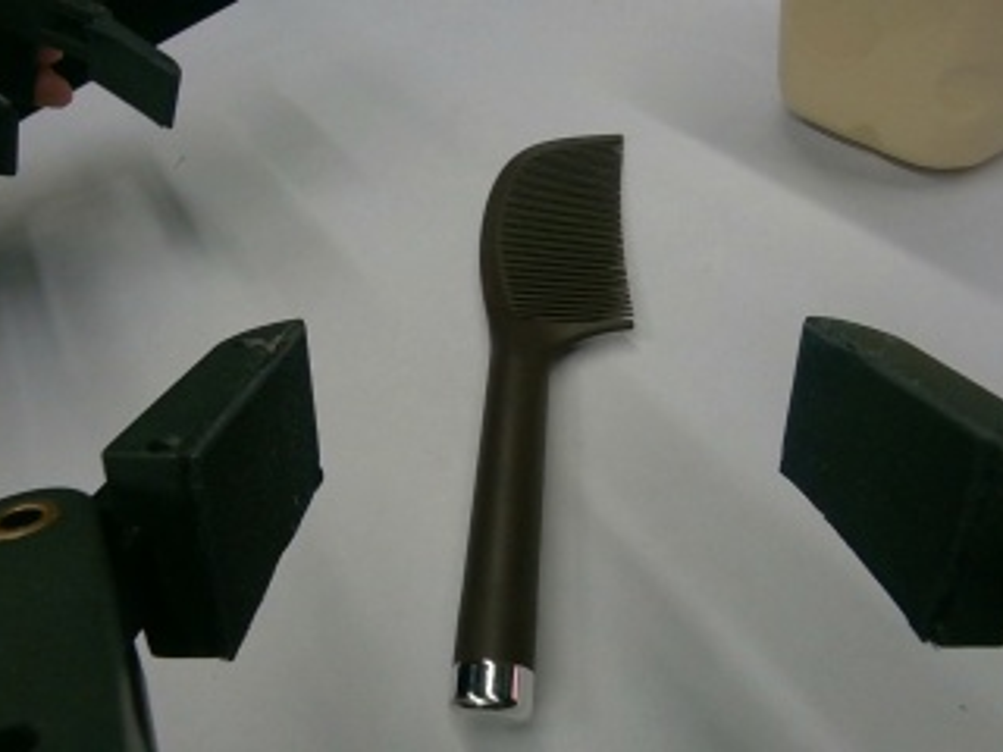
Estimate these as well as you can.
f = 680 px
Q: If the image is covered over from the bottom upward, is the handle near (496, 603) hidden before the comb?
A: yes
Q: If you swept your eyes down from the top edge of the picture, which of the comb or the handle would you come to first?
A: the comb
